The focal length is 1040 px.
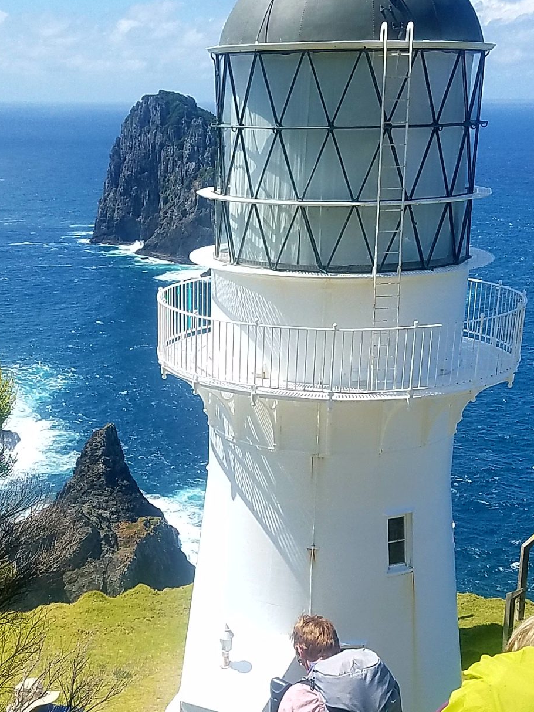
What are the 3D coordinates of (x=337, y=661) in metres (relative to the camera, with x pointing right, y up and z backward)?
(0.39, -1.65, -5.50)

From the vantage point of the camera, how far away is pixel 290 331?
34.3ft

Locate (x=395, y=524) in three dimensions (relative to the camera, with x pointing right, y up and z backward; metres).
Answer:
(1.38, -1.81, -11.19)

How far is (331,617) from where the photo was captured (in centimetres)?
1101

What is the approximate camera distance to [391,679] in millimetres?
5301

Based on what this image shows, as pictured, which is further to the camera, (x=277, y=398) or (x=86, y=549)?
(x=86, y=549)

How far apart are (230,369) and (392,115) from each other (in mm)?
2881

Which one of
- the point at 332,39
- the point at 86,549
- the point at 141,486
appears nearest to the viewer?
the point at 332,39

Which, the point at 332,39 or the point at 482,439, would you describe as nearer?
the point at 332,39

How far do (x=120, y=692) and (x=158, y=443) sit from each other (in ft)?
122

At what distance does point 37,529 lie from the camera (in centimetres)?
895

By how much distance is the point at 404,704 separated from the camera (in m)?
11.2

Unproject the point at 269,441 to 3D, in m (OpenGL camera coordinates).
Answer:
(0.02, -0.91, -10.98)

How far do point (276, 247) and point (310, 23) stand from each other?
2019 millimetres

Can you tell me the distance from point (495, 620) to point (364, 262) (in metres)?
10.4

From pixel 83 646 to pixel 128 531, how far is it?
20595 mm

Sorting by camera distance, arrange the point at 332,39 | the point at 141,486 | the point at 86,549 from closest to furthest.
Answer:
the point at 332,39, the point at 86,549, the point at 141,486

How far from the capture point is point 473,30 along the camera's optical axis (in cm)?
1065

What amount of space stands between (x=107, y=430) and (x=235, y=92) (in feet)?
96.8

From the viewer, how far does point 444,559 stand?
38.5ft

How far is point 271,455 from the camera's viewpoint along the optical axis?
11034mm

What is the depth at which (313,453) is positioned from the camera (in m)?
10.8
